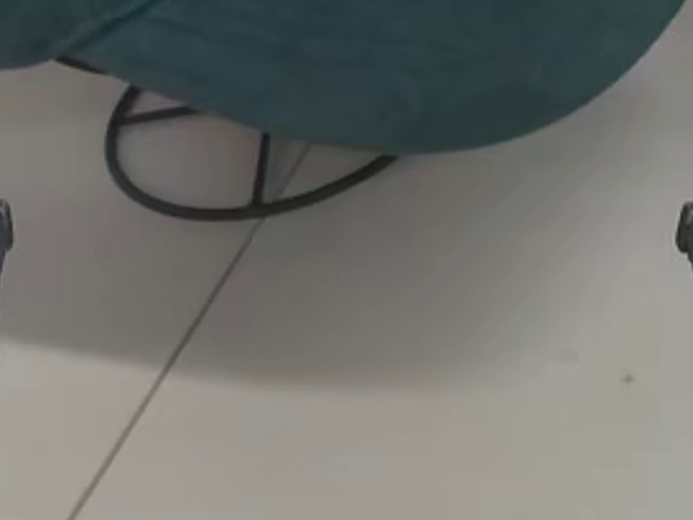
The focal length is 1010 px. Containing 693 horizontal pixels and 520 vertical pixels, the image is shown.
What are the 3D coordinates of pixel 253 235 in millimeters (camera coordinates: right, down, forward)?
(-28, -8, 308)

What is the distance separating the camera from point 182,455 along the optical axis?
10.08 inches

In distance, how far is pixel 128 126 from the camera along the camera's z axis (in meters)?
0.37

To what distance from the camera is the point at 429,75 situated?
0.807 feet

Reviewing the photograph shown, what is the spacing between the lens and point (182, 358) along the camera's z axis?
28.0 cm

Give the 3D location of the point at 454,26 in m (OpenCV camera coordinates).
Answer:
(0.027, -0.058, 0.248)

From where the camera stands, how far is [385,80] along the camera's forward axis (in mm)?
246

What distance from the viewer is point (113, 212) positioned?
33.6cm

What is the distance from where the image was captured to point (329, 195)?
12.24 inches

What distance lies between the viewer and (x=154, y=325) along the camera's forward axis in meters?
0.29

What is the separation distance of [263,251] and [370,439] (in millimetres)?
79

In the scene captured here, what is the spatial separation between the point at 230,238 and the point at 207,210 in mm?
15

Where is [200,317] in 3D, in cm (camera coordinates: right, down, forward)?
(-4.2, 1.6, 29.1)

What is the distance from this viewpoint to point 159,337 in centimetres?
28.9
